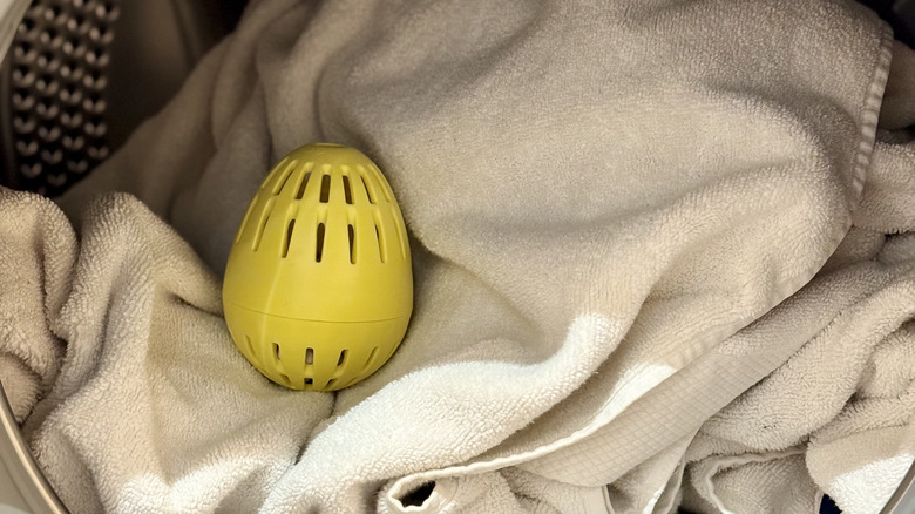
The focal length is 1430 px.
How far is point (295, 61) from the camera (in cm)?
60.7
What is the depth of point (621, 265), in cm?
51.2
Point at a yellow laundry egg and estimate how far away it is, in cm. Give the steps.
Pixel: (319, 272)
Endpoints: (307, 390), (333, 146)
Apparent span = sqrt((333 - 307)^2 + (390 - 146)^2) = 245 px
Actual span: about 9.3 cm
Depth = focal length * actual span / apparent span = 1430 * 9.3 / 245 = 54.3 cm
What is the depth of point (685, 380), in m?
0.515
